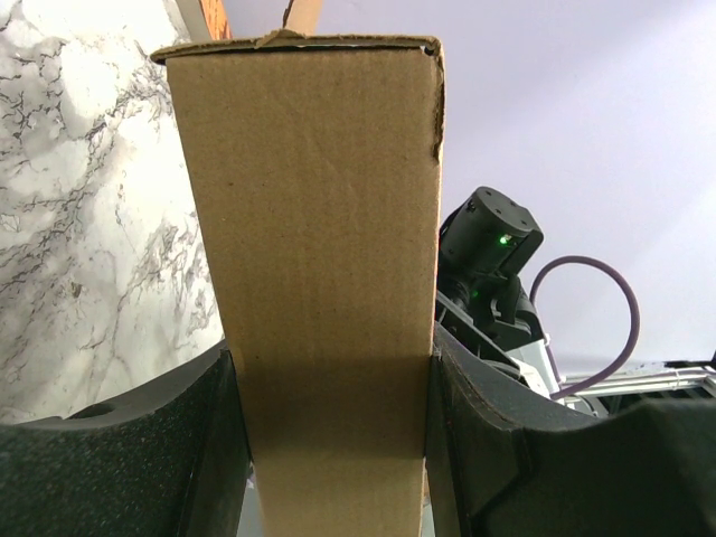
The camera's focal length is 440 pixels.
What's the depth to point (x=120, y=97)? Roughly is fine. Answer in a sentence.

Its depth is about 310 millimeters.

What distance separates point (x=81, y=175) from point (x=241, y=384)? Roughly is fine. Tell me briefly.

216 millimeters or so.

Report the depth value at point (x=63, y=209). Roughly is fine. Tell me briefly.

Somewhere near 237 millimeters.

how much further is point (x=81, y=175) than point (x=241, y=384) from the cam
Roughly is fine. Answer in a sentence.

Point (x=81, y=175) is 144 millimeters farther back.

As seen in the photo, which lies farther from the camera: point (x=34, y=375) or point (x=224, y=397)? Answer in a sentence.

Point (x=34, y=375) sits farther back.

